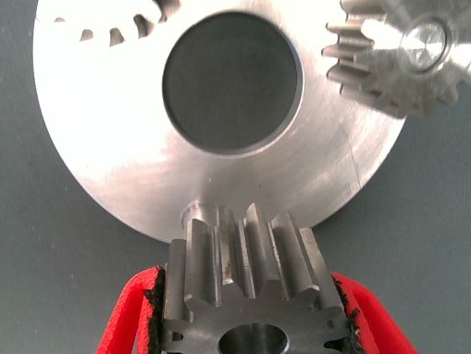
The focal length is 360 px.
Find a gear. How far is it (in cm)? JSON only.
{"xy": [253, 308], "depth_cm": 7.5}
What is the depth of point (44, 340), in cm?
18.0
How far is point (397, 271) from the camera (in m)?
0.18
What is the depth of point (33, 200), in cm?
14.7
